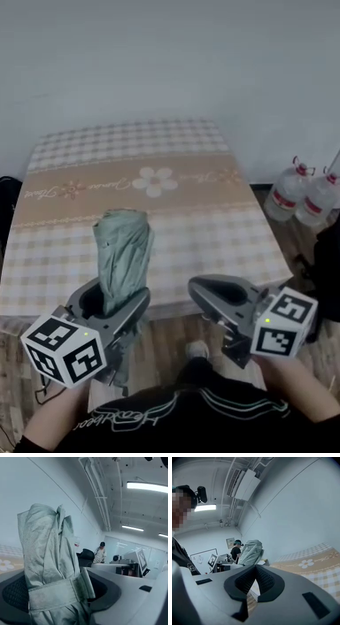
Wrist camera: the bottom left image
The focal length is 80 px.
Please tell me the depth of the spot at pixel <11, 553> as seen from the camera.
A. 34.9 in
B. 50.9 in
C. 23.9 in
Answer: C. 23.9 in
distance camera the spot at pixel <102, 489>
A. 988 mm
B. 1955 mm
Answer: B. 1955 mm
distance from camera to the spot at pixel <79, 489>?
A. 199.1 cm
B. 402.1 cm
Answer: A. 199.1 cm
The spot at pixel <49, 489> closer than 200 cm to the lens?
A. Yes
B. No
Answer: A. Yes
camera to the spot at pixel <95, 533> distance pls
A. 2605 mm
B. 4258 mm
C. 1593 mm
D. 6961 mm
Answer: B. 4258 mm
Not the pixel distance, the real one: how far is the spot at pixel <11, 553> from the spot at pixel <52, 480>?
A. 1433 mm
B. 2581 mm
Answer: A. 1433 mm
